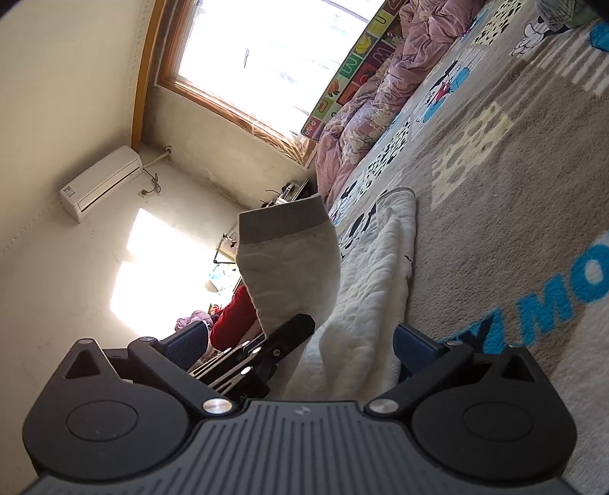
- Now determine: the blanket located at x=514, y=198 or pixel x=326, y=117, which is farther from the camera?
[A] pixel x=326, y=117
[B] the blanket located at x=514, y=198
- [A]
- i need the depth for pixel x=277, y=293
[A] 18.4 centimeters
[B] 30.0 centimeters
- [A]
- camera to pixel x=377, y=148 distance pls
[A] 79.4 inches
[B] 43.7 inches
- [B]
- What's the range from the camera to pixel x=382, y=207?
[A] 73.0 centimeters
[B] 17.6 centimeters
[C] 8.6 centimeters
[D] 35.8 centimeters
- [D]
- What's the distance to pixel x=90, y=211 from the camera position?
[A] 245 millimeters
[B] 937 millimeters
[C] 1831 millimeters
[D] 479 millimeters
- [C]
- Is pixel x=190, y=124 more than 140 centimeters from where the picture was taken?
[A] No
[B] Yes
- [B]
